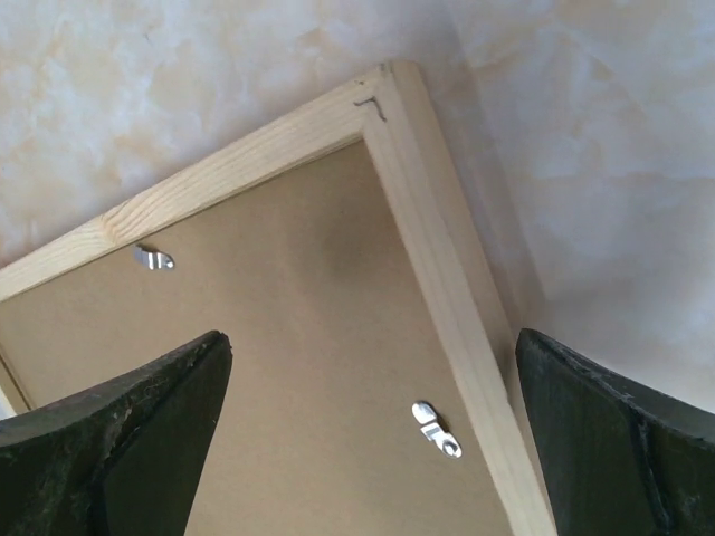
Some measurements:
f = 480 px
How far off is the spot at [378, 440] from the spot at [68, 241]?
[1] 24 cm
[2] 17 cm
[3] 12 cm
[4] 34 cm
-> 2
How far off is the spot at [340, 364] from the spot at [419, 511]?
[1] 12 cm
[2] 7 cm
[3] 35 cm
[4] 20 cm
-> 2
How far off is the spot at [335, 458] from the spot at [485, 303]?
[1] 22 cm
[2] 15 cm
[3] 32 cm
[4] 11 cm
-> 4
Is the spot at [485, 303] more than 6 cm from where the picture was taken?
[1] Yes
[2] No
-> 1
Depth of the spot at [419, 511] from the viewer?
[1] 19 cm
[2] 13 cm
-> 1
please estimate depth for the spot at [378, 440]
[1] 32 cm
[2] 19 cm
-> 2
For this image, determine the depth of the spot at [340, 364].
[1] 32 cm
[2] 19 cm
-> 2
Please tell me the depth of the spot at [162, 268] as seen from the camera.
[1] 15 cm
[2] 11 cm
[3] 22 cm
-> 3
